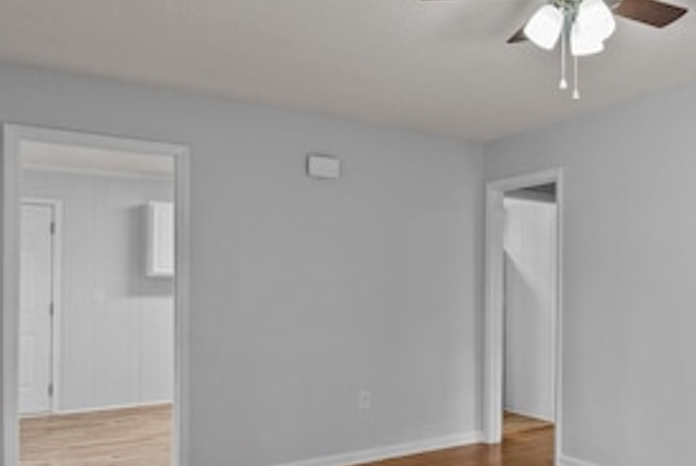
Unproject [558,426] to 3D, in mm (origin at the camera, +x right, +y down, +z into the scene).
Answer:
(1452, 1349, 4471)

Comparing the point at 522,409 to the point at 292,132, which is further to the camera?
the point at 522,409

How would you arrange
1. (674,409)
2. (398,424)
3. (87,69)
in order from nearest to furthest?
(674,409), (87,69), (398,424)

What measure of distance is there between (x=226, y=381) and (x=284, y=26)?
2262 millimetres

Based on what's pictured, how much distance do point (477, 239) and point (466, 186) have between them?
0.43 metres

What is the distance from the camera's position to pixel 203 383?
14.7 ft

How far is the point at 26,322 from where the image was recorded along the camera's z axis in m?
7.40

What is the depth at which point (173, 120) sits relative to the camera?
4.57 m

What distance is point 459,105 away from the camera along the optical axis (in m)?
4.43

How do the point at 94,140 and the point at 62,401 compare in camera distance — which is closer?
the point at 94,140

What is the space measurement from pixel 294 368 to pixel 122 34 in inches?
87.7

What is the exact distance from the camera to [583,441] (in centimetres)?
424

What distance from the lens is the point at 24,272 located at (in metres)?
7.39

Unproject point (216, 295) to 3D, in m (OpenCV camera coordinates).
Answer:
(-0.76, 0.41, 4.59)

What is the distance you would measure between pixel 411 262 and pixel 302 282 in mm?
844

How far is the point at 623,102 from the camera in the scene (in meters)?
4.10

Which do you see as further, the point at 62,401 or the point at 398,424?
the point at 62,401

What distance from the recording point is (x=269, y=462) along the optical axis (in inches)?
181

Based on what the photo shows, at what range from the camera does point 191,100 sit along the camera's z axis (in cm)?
463

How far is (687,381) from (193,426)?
9.73ft

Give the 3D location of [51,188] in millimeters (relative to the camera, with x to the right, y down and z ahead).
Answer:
(-2672, -368, 7551)

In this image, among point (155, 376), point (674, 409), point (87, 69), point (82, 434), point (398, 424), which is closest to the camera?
point (674, 409)

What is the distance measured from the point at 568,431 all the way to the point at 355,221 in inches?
82.5
